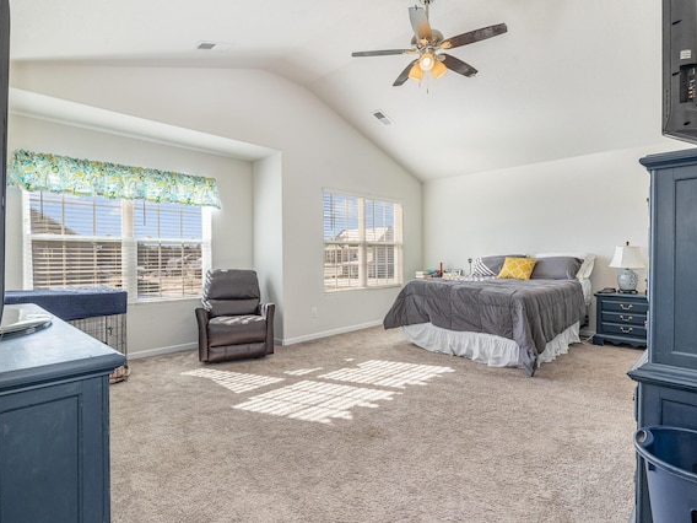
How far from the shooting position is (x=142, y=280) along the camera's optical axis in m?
4.45

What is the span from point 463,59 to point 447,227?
302cm

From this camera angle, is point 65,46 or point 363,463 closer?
point 363,463

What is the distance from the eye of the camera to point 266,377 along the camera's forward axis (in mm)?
3594

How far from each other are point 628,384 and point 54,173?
5339 millimetres

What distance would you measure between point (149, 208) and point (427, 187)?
174 inches

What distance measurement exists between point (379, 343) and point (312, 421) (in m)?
2.39

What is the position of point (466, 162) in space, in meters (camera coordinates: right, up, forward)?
(1.78, 1.49, 6.09)

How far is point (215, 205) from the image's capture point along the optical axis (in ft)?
15.9

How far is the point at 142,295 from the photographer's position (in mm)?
4445

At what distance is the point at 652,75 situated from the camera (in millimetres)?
3814

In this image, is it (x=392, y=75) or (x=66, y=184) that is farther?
(x=392, y=75)

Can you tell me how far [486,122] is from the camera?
198 inches

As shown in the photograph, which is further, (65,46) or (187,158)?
(187,158)

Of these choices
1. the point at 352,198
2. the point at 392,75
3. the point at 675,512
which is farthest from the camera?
the point at 352,198

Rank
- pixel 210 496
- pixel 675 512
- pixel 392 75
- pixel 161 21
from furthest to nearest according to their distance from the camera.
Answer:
pixel 392 75, pixel 161 21, pixel 210 496, pixel 675 512

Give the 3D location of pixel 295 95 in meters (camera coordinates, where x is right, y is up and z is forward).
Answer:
(-0.67, 2.09, 5.07)

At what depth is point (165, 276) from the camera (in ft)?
15.1

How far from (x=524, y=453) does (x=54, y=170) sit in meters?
4.41

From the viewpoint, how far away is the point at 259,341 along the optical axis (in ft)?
13.7

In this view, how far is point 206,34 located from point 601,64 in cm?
363

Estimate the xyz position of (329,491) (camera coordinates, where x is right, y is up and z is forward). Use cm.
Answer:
(-9, -106, 186)

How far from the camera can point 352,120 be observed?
223 inches
